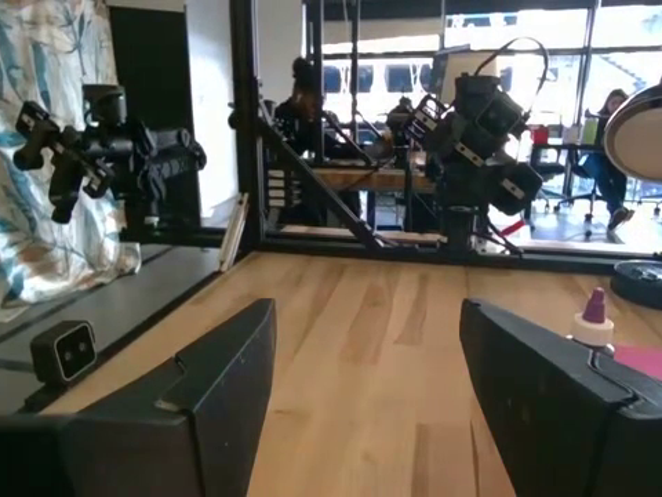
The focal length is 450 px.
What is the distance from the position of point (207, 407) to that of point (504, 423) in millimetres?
57

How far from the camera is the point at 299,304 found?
1.975 feet

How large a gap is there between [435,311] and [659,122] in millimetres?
332

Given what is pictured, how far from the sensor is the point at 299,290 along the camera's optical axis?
2.135 ft

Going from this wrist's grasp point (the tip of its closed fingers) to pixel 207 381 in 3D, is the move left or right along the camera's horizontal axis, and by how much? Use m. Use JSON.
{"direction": "left", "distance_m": 0.030}

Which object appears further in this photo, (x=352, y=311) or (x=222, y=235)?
(x=222, y=235)

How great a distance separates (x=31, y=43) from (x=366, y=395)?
3.245 meters

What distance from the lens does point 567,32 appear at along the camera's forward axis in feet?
13.980

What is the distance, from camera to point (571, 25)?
4239mm

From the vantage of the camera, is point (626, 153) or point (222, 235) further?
point (222, 235)

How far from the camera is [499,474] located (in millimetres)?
319

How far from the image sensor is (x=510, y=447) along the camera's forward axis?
0.085 metres

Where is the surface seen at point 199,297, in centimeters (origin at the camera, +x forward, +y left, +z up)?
(62.3, 18.1, -6.7)

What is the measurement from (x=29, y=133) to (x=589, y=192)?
14.275ft

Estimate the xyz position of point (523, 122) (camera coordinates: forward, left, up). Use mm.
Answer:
(559, -240, 158)

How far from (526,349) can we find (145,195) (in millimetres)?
875

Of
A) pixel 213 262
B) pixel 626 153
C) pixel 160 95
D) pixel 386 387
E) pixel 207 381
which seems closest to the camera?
pixel 207 381

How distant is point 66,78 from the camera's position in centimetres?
294.5

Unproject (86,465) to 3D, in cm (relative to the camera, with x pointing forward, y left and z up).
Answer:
(3.7, 2.0, -1.8)

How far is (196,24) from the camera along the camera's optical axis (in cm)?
341.0

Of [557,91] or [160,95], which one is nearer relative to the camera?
[160,95]

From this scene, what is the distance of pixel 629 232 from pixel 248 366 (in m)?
3.967

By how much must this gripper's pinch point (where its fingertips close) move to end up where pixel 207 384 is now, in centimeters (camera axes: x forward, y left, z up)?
(-4.3, 3.0, -0.2)

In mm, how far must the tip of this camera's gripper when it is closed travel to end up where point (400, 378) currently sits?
348

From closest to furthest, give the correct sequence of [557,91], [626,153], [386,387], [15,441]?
1. [15,441]
2. [386,387]
3. [626,153]
4. [557,91]

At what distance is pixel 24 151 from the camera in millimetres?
829

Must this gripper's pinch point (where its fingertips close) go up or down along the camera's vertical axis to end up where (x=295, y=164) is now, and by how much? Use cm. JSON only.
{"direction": "up", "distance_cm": 16.5}
